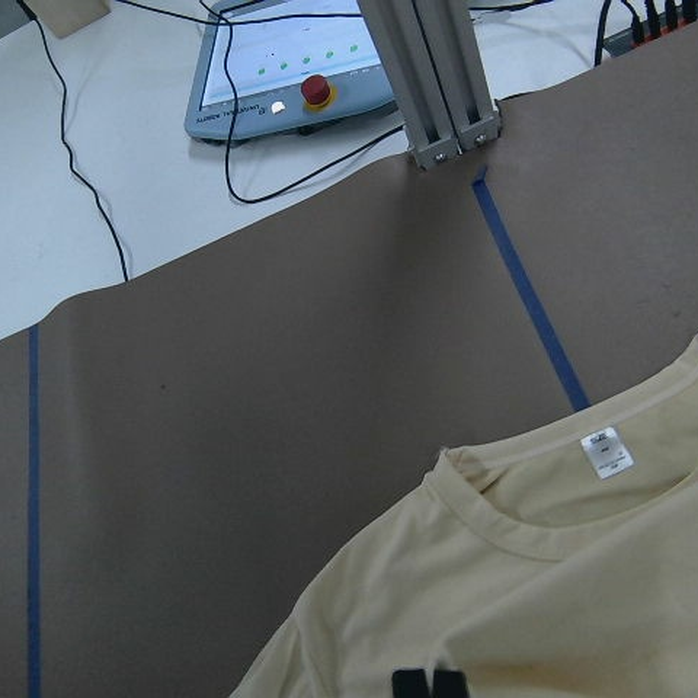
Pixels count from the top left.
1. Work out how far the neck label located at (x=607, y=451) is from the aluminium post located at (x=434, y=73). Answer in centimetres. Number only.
26.5
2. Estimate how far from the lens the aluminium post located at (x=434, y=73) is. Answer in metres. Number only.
0.444
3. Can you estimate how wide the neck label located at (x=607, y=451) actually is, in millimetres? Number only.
21
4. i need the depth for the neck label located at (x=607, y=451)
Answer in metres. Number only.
0.387
